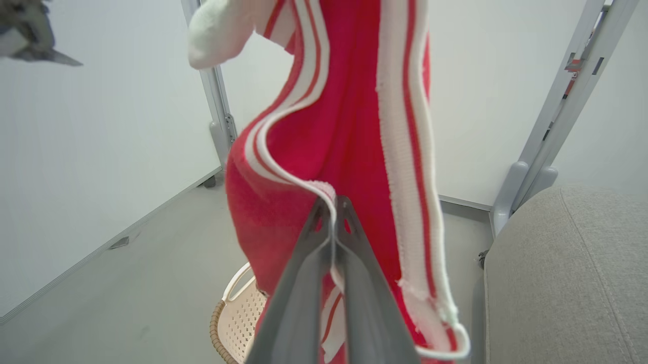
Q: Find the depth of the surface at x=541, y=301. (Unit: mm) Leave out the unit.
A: 289
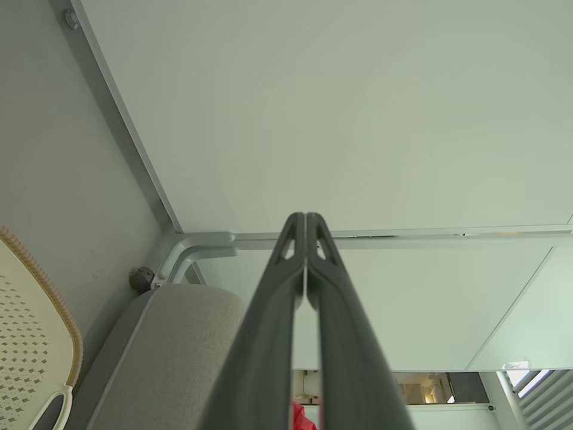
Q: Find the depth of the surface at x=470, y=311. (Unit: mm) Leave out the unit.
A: 1038
